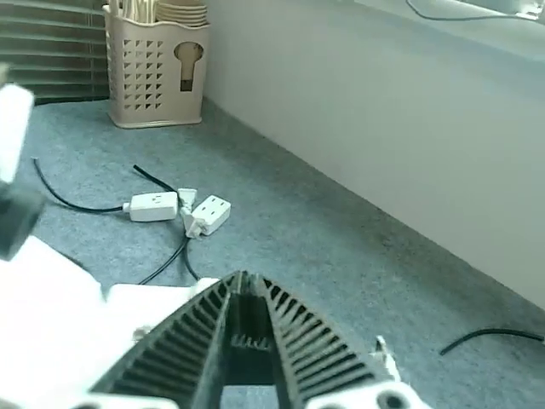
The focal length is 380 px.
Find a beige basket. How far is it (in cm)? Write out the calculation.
Location: (157, 64)
Edges: (108, 66), (205, 66)
Size in the image = 205 − 108 = 97 px
Physical size ≈ 18.3 cm
Depth = focal length × physical size / size in the image = 380 × 18.3 / 97 = 71.7 cm
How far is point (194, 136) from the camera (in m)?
0.747
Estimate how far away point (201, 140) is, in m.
0.743
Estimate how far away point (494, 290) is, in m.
0.538
